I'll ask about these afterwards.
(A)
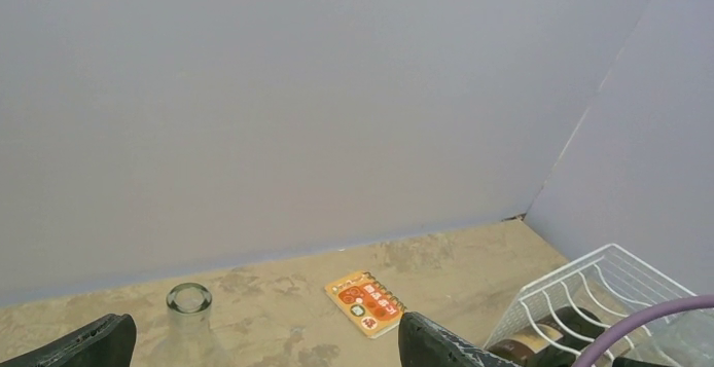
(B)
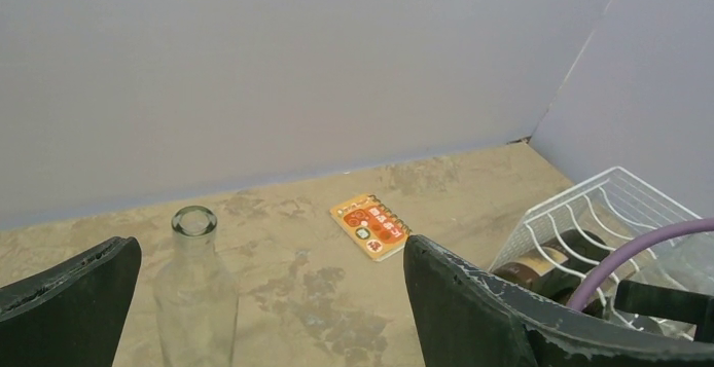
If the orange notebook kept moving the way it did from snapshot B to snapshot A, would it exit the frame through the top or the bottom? The bottom.
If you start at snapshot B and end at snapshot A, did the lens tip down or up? Up.
